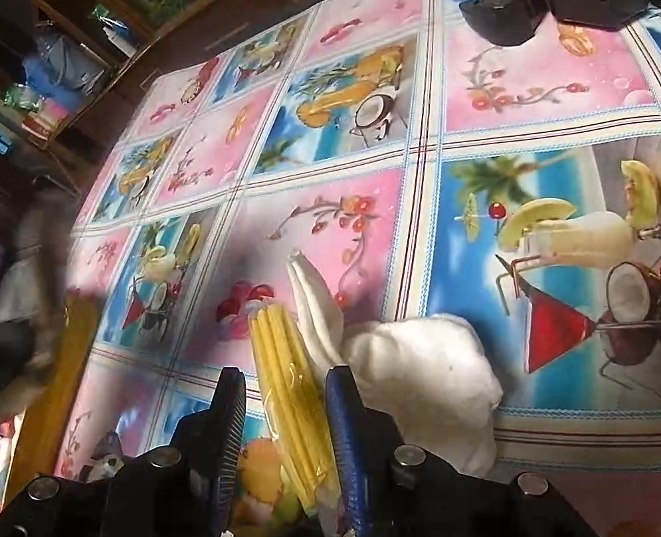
Q1. what is distance of the spot at pixel (x=521, y=276) to the camera
Round it.
A1. 16 centimeters.

Q2. I want to know how far the spot at pixel (x=129, y=93) is from the camera. Round it.
A2. 133 centimeters.

Q3. Estimate the camera's range to the spot at pixel (x=510, y=261). Round it.
A3. 17 centimeters.

Q4. Depth order question: does the spot at pixel (x=332, y=151) come after the spot at pixel (x=361, y=441) going away from the camera?
A4. Yes.

